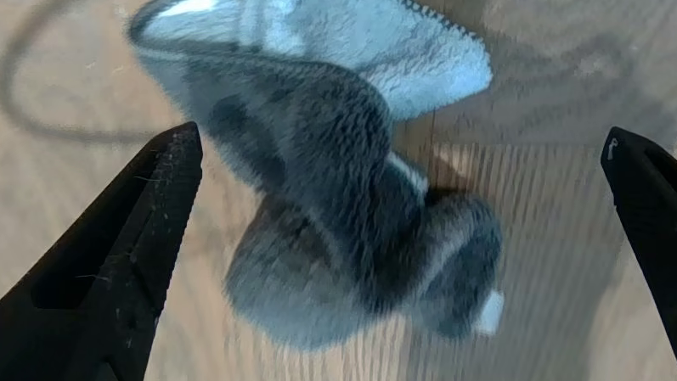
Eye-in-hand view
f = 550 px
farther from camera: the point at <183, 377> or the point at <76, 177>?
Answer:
The point at <183, 377>
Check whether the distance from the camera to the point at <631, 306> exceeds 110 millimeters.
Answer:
Yes
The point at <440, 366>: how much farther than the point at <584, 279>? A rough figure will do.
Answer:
49 millimeters
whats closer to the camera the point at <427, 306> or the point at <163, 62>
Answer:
The point at <163, 62>
